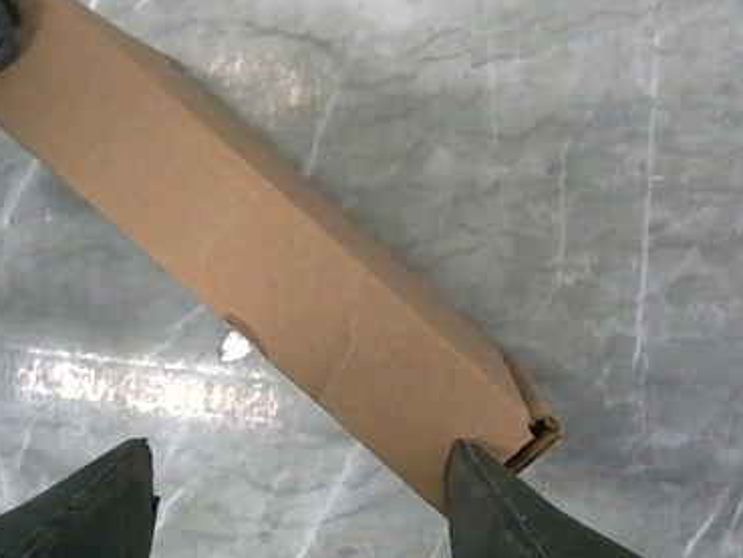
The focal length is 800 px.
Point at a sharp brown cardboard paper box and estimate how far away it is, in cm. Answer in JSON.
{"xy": [105, 111], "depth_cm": 14.7}
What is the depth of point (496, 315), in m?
0.226
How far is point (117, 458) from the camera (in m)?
0.134
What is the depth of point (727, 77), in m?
0.207
